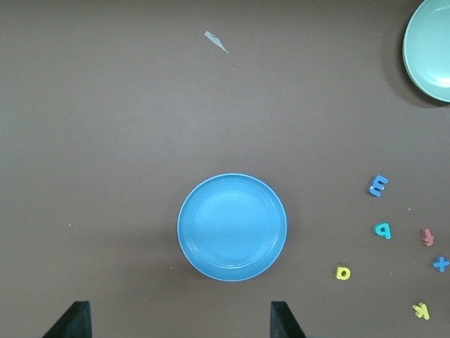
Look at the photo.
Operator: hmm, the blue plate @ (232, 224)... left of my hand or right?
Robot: right
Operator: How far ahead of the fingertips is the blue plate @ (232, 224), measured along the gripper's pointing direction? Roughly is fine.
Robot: 400 mm
